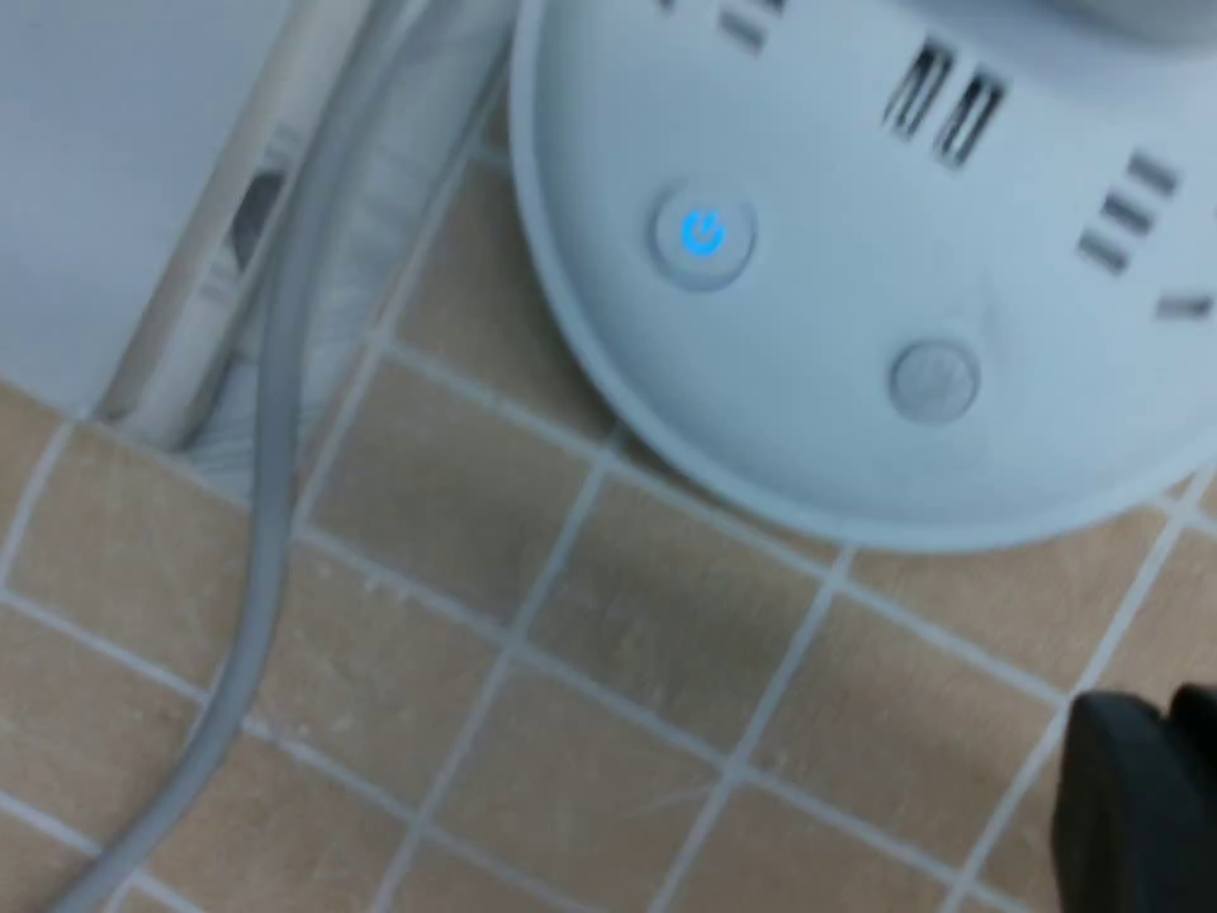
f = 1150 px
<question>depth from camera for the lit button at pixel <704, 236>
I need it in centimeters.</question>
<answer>It's about 18 cm away.</answer>
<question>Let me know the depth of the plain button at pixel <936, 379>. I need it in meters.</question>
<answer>Around 0.18 m.</answer>
